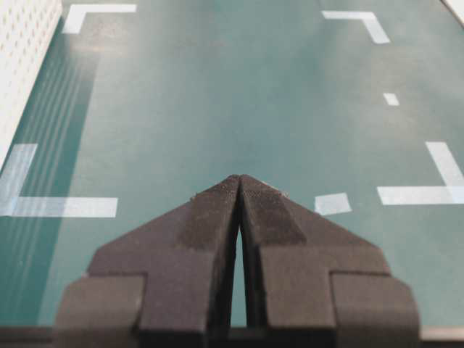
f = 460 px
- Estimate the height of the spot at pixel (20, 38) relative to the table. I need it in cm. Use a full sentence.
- The spot at pixel (20, 38) is 5.0cm above the table.
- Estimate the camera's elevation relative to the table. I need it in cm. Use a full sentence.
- The lens's height over the table is 25.8cm.
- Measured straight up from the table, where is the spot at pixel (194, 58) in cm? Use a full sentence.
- Measured up from the table, the spot at pixel (194, 58) is at 0.0cm.
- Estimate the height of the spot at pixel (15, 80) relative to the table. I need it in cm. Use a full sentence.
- Relative to the table, the height of the spot at pixel (15, 80) is 3.1cm.
